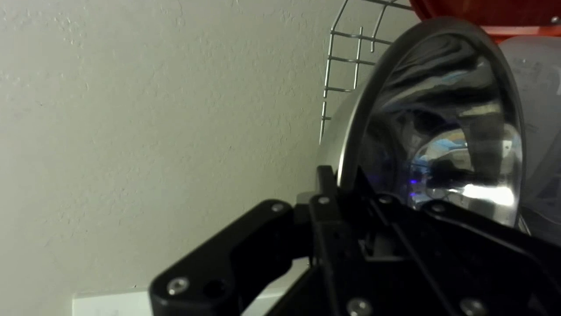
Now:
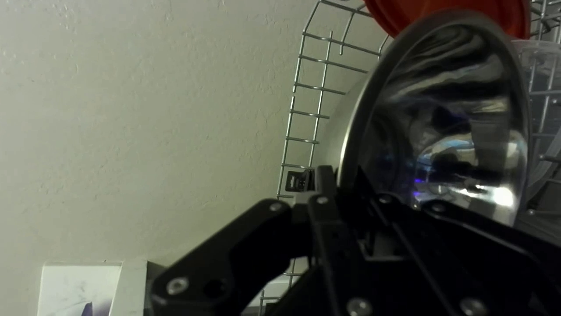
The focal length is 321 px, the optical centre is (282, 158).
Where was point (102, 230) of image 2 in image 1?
[129, 255]
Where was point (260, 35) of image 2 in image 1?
[278, 33]
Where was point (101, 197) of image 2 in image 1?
[125, 221]
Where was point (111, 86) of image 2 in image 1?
[126, 102]
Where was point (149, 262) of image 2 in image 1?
hidden
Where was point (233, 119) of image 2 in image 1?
[255, 126]
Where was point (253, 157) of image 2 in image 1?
[278, 165]
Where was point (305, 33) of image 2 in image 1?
[333, 32]
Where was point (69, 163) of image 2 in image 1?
[88, 189]
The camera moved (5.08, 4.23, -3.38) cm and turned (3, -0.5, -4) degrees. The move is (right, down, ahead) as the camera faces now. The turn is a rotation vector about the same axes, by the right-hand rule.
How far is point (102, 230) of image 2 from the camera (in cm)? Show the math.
Same point in image 1: (129, 255)
Lens distortion: small
Without the rotation = (129, 255) rotated by (-3, 0.5, 4) degrees = (123, 262)
Parallax in y = 262 - 230 = 32 px
Pixels from centre = 262 - 158 = 104 px
Depth = (focal length * move down - pixels from centre * move ahead) / parallax = (321 * 4.23 - 104 * (-3.38)) / 32 = (1357.83 - (-351.52)) / 32 = 1709.35 / 32 = 53.4 cm
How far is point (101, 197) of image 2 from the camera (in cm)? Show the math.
Same point in image 1: (125, 221)
Lens distortion: small
Without the rotation = (125, 221) rotated by (-3, 0.5, 4) degrees = (122, 227)
Parallax in y = 227 - 197 = 30 px
Pixels from centre = 227 - 158 = 69 px
Depth = (focal length * move down - pixels from centre * move ahead) / parallax = (321 * 4.23 - 69 * (-3.38)) / 30 = (1357.83 - (-233.22)) / 30 = 1591.05 / 30 = 53.0 cm
